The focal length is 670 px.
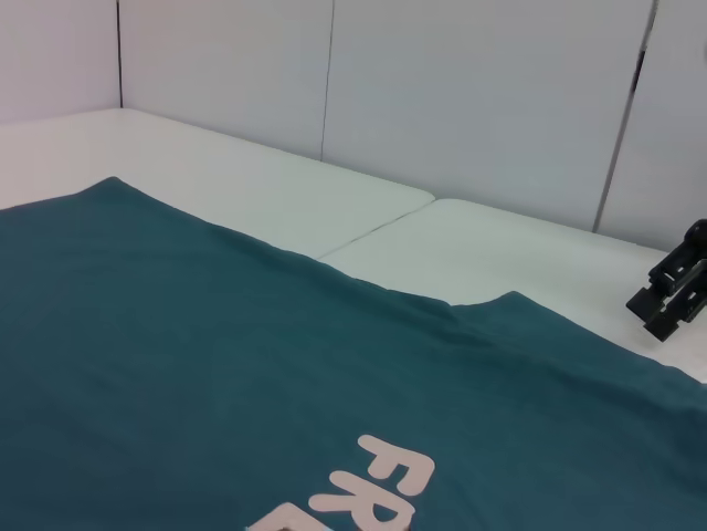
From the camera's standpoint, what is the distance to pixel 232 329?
49.1 centimetres

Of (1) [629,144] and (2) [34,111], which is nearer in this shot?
(1) [629,144]

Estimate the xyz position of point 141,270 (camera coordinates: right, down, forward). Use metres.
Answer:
(-0.171, 0.000, 0.566)

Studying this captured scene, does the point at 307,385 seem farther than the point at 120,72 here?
No

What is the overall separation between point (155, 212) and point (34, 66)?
1.437 ft

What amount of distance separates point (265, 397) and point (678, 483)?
0.243m

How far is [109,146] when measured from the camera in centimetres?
90.6

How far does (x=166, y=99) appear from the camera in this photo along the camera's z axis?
107.2 cm

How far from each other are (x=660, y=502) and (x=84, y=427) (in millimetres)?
317

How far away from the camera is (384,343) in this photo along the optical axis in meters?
0.494

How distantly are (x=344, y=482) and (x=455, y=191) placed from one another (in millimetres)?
576

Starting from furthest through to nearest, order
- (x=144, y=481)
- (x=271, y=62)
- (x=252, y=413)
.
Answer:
(x=271, y=62) > (x=252, y=413) > (x=144, y=481)

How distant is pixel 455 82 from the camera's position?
82.9 cm

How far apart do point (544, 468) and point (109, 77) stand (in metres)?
0.950

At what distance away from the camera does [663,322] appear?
520 millimetres

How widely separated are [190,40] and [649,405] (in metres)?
0.834

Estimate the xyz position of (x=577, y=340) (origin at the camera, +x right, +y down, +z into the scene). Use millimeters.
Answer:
(179, 54, 523)

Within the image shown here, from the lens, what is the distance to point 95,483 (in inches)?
13.35

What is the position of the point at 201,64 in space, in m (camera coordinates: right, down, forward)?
(-0.216, -0.308, 1.016)

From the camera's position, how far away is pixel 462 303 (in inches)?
22.81

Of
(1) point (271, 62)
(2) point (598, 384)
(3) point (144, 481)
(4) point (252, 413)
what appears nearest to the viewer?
(3) point (144, 481)

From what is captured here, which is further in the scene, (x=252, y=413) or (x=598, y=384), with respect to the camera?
(x=598, y=384)

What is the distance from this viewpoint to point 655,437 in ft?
1.369
